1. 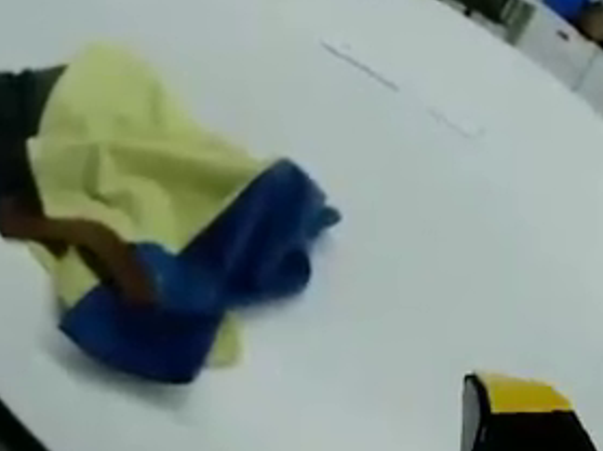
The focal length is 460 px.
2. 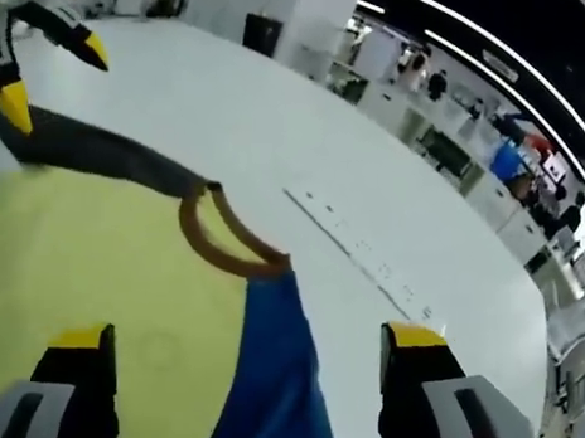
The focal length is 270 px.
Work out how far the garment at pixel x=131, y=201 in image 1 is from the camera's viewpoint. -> 293 mm
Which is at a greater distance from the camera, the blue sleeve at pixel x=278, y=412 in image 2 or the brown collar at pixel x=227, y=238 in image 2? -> the brown collar
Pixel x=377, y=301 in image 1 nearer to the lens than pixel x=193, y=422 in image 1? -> no
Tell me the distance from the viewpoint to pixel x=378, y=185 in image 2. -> 493 mm
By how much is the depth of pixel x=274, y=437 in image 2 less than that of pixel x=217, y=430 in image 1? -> 104 mm
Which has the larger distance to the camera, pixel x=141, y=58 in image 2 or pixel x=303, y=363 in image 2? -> pixel x=141, y=58 in image 2
